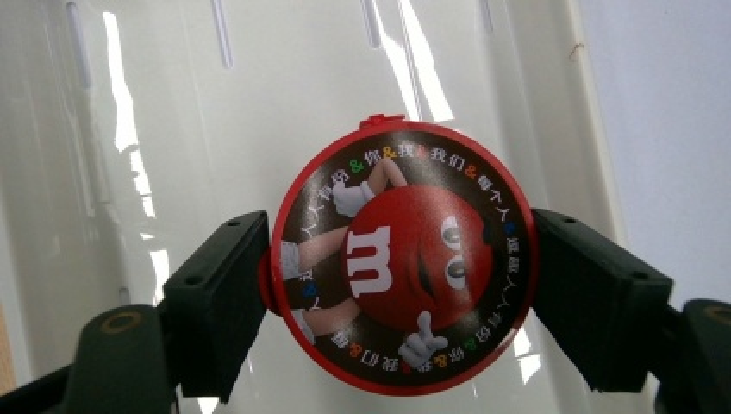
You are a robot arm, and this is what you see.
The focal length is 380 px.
Q: whats closer to the camera the surface at (668,147) or the round candy tin at (406,259)
A: It looks like the round candy tin at (406,259) is nearer.
Q: Okay, the surface at (538,269) versus the surface at (587,119): which one's closer to the camera?
A: The nearer one is the surface at (538,269).
Q: How far is the surface at (380,142) from where the picture was taken? Answer in cm.
A: It's 7.4 cm away.
Q: I'd like the distance from the camera to the surface at (662,306). Answer in cm.
A: 6.2 cm.
Q: Tell me how far into the scene the surface at (404,145) sits, measured from the camera. Answer in cm.
A: 7.5 cm or so.
